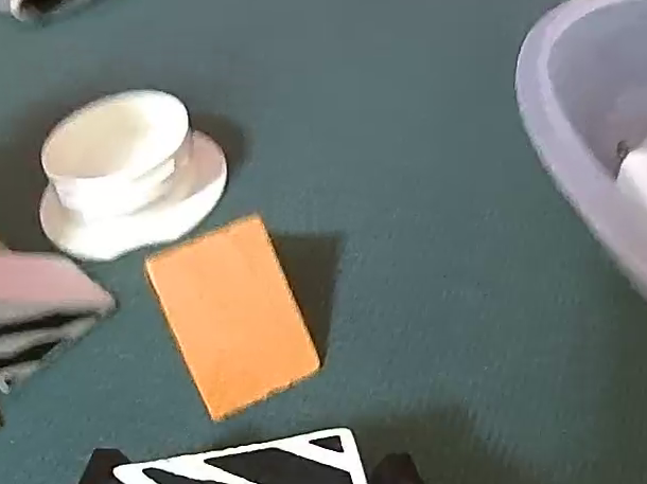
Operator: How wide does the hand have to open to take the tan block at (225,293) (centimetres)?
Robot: 2.9 centimeters.
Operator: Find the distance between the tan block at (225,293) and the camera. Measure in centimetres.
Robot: 15.3 centimeters.
